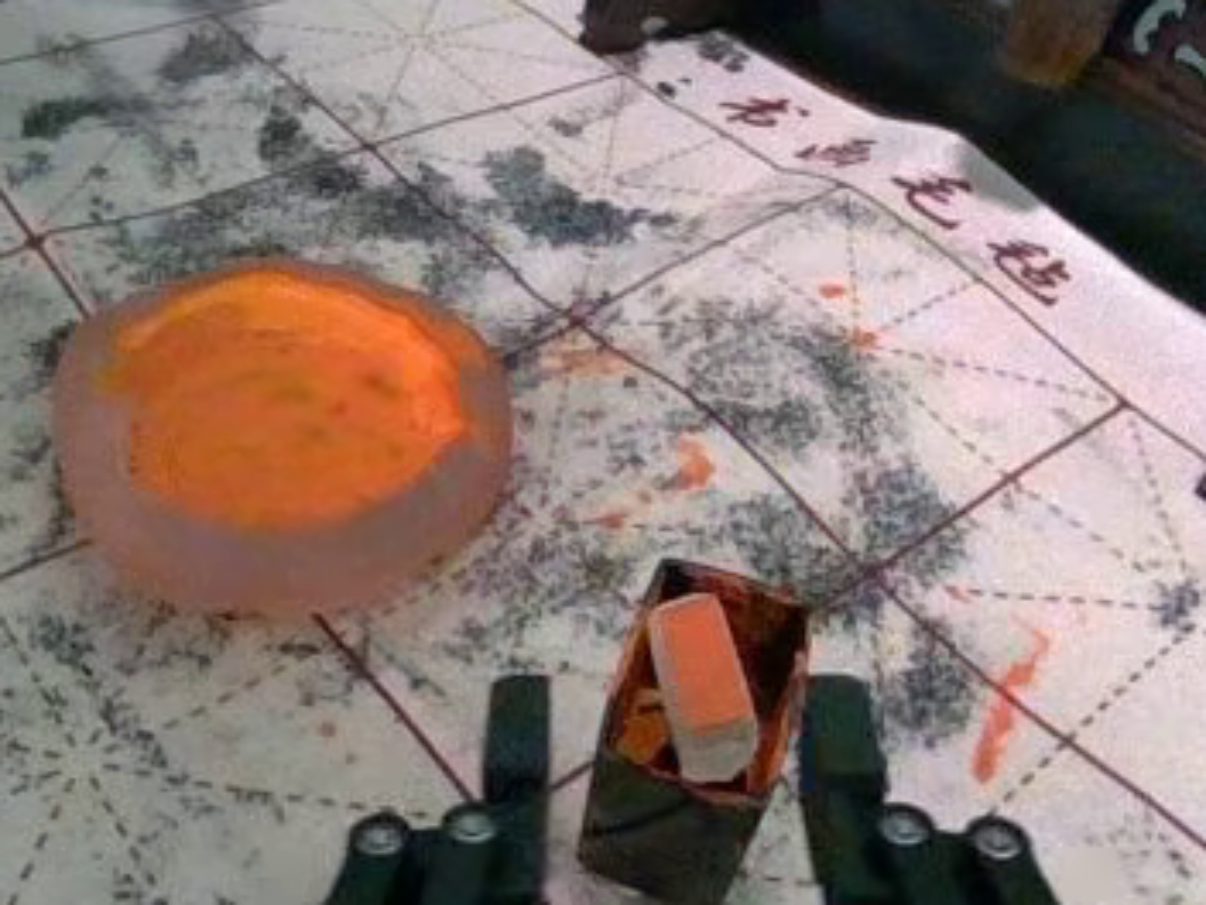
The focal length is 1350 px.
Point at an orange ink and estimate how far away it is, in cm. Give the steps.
Pixel: (299, 385)
Edges: (132, 442), (452, 351)
Apparent span = √((452 - 132)² + (442 - 351)²) = 333 px
Physical span ≈ 6.9 cm
Depth = focal length × physical span / apparent span = 1350 × 6.9 / 333 = 28.0 cm
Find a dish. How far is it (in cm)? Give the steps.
Pixel: (265, 570)
Edges: (56, 438), (512, 438)
Apparent span = 512 - 56 = 456 px
Physical span ≈ 9.2 cm
Depth = focal length × physical span / apparent span = 1350 × 9.2 / 456 = 27.2 cm
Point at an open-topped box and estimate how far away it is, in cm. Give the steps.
Pixel: (666, 838)
Edges: (654, 897), (735, 575)
Apparent span = √((735 - 654)² + (897 - 575)²) = 332 px
Physical span ≈ 5.4 cm
Depth = focal length × physical span / apparent span = 1350 × 5.4 / 332 = 22.0 cm
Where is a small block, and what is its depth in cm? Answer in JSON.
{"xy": [710, 687], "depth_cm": 19.3}
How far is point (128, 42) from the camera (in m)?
0.43
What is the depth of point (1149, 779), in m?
0.25
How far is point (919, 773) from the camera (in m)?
0.25
